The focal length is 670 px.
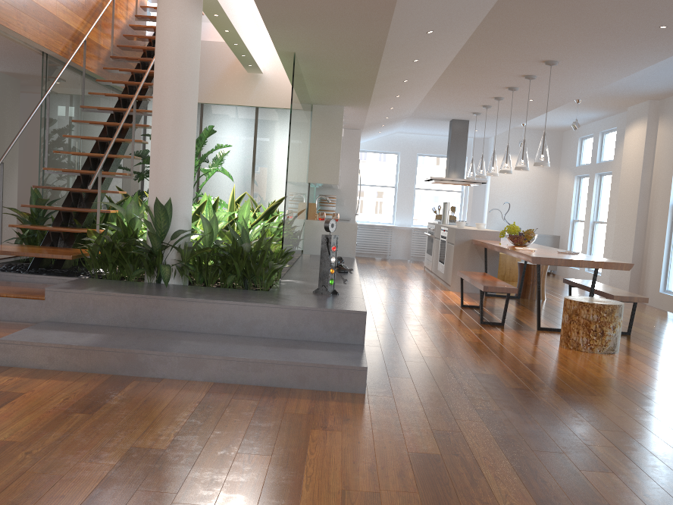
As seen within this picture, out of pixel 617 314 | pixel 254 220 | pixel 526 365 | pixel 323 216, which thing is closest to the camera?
pixel 526 365

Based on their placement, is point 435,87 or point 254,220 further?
point 435,87

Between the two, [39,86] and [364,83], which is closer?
[364,83]

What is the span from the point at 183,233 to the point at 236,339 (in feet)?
3.80

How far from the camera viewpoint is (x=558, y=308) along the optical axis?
7.90m

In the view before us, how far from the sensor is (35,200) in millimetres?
5968

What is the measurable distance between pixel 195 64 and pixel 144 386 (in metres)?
2.50

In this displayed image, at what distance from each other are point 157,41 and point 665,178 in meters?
6.76

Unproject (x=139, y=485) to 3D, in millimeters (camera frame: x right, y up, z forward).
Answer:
(-700, -830, 2368)

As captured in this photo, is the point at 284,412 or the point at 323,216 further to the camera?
the point at 323,216

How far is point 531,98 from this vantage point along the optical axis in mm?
8502

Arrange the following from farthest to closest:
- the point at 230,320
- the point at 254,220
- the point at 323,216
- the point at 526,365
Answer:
1. the point at 323,216
2. the point at 254,220
3. the point at 526,365
4. the point at 230,320

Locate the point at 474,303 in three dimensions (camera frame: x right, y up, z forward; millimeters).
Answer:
(1607, -596, 7838)

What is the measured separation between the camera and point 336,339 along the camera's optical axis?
4331 mm

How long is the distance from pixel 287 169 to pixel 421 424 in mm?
2941

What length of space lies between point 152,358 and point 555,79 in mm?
5442

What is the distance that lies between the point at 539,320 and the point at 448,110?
4.61 metres

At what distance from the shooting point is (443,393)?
12.7 feet

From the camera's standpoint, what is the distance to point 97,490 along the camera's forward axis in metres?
2.30

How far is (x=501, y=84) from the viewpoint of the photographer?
7.74 m

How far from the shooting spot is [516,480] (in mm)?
2679

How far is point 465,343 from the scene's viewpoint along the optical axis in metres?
5.40

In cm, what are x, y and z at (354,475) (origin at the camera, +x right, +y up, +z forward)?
(7, -87, 260)
